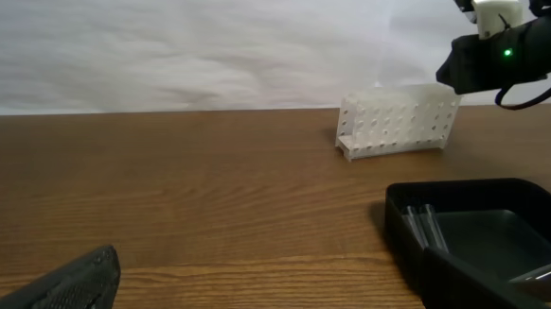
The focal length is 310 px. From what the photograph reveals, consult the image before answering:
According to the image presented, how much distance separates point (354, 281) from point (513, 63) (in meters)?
0.285

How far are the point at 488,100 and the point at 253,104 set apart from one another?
1.698 feet

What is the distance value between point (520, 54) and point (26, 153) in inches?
26.56

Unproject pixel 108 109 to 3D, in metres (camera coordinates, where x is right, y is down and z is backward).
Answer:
(-0.335, -0.091, -0.601)

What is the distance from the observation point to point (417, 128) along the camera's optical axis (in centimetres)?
47.8

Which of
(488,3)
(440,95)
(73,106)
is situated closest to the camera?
(488,3)

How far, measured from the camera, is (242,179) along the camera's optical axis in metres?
0.428

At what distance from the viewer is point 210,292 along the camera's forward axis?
0.278 meters

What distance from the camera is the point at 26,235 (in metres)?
0.326

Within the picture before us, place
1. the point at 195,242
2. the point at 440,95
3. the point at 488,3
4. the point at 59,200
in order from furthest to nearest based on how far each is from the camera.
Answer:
the point at 440,95
the point at 59,200
the point at 488,3
the point at 195,242

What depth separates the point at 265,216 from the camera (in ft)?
1.196

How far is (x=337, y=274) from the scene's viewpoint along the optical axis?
29.9cm

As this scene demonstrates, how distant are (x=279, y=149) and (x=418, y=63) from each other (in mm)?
353

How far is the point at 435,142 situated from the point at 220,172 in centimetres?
34.4

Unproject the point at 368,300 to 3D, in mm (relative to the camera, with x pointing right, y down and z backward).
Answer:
(83, 130, -276)

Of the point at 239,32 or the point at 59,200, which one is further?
the point at 239,32

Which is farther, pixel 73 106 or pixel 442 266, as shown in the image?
pixel 73 106

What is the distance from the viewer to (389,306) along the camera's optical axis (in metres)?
0.271

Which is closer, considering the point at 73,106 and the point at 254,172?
the point at 254,172

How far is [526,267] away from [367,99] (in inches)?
10.34

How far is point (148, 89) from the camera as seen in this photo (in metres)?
0.588

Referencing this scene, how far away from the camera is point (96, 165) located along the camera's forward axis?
446 millimetres

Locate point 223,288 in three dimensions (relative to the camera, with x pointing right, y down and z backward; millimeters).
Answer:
(-48, 124, -281)
